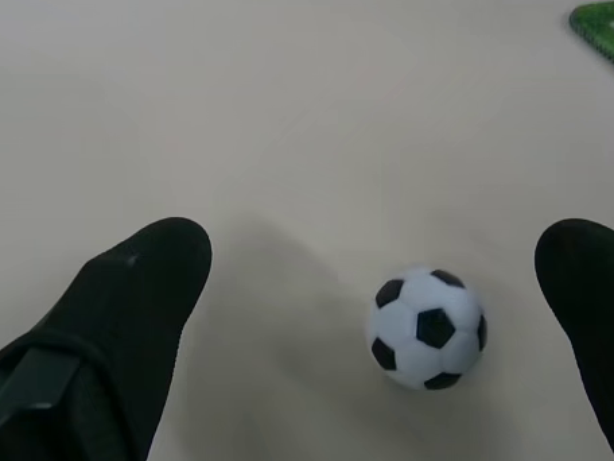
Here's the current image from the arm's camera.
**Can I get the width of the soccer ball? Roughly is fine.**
1 inch

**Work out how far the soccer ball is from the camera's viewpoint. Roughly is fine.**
4 inches

